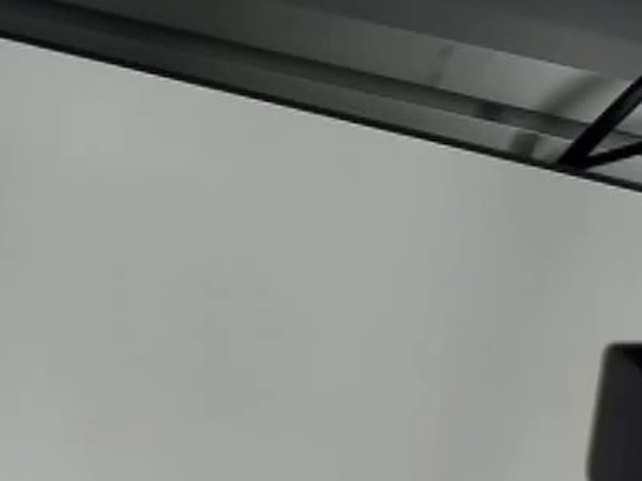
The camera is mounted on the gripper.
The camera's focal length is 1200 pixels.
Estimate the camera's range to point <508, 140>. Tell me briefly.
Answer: Roughly 20.0 in from the viewpoint.
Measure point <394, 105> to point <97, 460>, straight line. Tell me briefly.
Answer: Somewhere around 7.5 in.
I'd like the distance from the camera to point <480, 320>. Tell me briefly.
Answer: The depth is 19.7 in.
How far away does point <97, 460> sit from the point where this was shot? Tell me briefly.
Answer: It's roughly 19.8 in from the lens.
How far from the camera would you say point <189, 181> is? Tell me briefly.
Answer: It's about 19.0 in away.
